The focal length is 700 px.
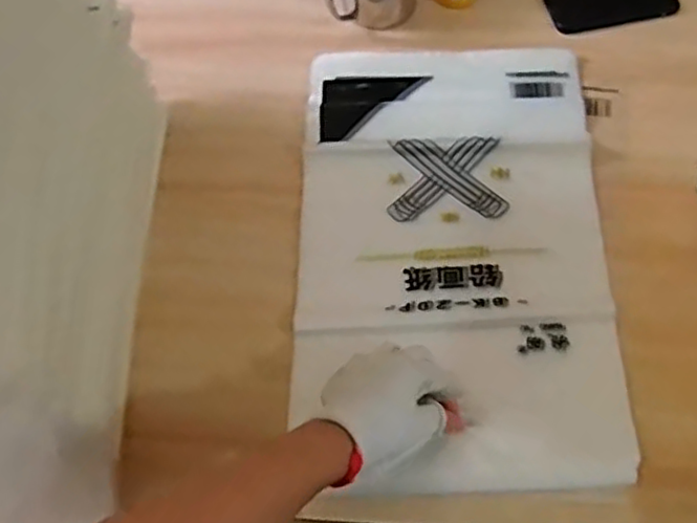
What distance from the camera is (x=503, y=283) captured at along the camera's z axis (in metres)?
0.624

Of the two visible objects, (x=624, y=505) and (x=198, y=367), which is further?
(x=198, y=367)

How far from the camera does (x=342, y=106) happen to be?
741 mm

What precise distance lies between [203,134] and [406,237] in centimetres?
23.8

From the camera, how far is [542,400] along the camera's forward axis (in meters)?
0.571

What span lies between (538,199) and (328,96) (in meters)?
0.248

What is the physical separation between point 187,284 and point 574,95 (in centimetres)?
43.2

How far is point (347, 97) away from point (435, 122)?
100mm

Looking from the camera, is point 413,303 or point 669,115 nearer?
point 413,303

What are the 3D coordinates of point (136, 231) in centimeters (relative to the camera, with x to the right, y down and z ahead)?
(-18.3, -2.7, 66.4)

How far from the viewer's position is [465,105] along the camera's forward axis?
725 millimetres

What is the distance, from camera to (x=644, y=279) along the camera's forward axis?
622 millimetres

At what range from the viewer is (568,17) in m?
0.769

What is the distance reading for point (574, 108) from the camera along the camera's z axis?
70.8cm

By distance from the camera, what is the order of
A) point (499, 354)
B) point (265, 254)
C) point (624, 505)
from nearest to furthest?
point (624, 505) < point (499, 354) < point (265, 254)

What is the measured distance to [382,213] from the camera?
67.5cm

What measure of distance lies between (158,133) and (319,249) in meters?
0.212

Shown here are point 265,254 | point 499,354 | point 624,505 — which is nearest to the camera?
point 624,505

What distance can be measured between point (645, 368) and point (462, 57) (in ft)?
1.283

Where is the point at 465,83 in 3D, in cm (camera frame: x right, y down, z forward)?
(12.7, -19.1, 74.4)

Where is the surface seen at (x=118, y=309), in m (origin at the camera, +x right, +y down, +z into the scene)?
(-0.185, 0.040, 0.620)

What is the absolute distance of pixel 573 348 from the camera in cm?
58.7
